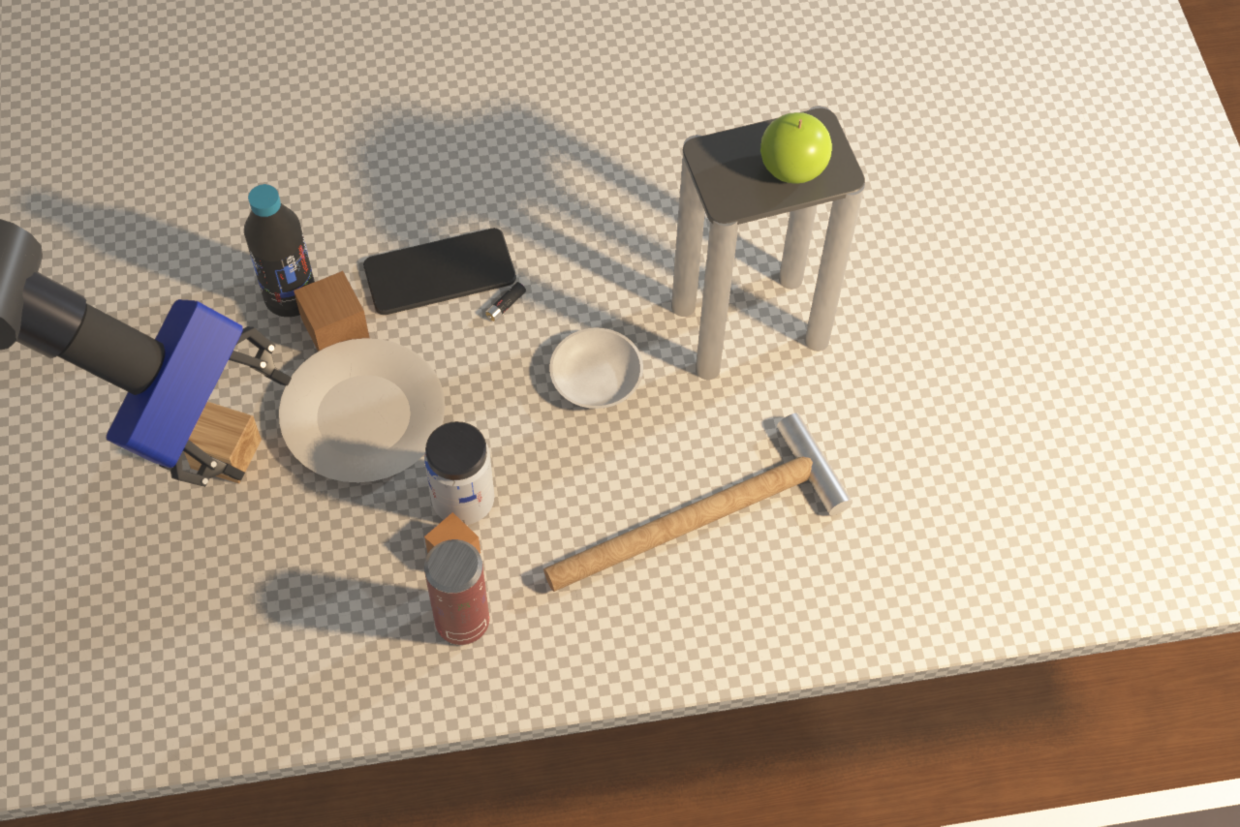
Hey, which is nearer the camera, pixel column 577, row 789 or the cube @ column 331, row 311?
the cube @ column 331, row 311

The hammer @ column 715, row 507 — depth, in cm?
174 centimeters

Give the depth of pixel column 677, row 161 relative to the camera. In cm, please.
197 centimeters

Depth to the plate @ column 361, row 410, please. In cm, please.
181 centimeters

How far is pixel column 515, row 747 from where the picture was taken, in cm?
251 centimeters

